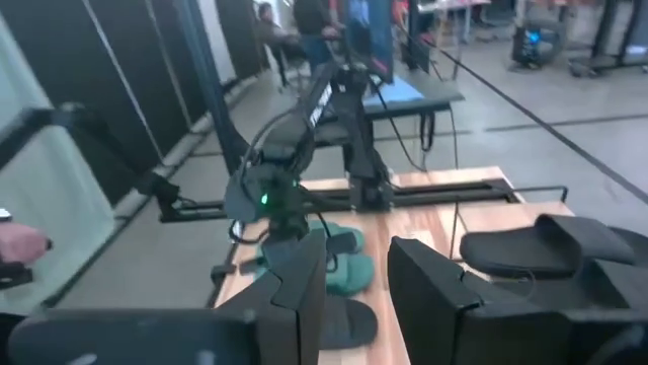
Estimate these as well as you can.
| the spot at (417, 49) depth estimate | 1.59m |
| closer: the spot at (37, 300) or the spot at (126, 256) | the spot at (37, 300) |
| camera range to the spot at (93, 195) | 2.43m |
| measured distance the spot at (136, 35) to the spot at (72, 154) | 1.49m |
| estimated depth of the spot at (136, 35) | 3.14m |
| the spot at (72, 296) distance from viewpoint | 2.02m |
